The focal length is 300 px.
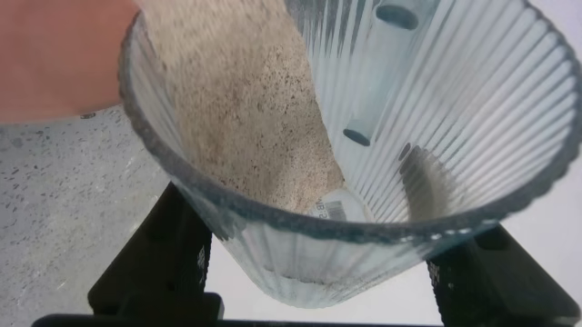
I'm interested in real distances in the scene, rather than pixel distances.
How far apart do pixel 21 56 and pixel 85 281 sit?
35.4 cm

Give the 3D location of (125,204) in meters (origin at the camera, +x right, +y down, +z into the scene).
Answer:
(-0.168, 0.039, 0.303)

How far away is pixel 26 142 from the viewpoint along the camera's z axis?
15.2 cm

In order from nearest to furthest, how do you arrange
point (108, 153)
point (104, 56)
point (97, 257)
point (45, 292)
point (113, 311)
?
1. point (113, 311)
2. point (104, 56)
3. point (108, 153)
4. point (45, 292)
5. point (97, 257)

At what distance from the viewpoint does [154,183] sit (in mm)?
337

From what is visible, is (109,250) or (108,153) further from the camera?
(109,250)

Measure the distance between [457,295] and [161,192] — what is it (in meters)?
0.36

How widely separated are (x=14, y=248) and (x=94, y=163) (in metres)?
0.07

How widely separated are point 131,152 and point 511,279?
26.2cm

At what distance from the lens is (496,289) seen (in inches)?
2.65

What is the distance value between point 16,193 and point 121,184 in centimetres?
10.2

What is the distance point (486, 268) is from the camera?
7.2cm

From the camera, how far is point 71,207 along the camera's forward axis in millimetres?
222

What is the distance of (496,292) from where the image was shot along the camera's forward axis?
0.07 m

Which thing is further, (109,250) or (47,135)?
(109,250)

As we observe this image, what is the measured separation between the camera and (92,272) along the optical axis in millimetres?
334

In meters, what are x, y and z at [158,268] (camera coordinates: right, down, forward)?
(-0.031, 0.024, 0.070)

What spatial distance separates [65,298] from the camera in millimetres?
317

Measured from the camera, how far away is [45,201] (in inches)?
7.54

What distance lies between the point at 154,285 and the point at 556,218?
52.4 cm

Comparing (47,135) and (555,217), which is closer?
(47,135)

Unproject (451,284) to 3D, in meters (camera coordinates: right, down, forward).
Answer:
(0.046, 0.033, 0.083)

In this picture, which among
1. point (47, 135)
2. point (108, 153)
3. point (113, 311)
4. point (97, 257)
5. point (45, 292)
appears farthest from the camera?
point (97, 257)
